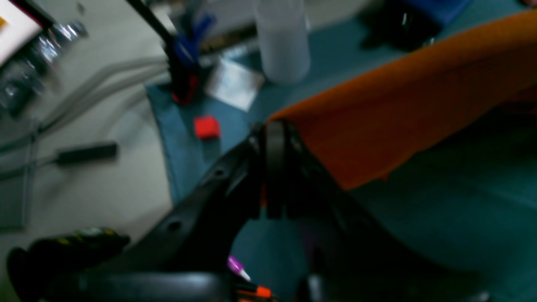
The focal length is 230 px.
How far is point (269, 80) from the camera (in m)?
0.383
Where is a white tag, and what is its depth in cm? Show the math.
Position in the image: (235, 82)
Edges: (226, 103), (242, 66)
Apparent size = √((242 - 226)² + (103 - 66)²) = 40 px
Physical size ≈ 7.0 cm
Distance from the camera = focal length × physical size / apparent size = 230 × 7.0 / 40 = 40.2 cm
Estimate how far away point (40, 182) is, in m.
0.415
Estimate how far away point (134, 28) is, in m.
0.439
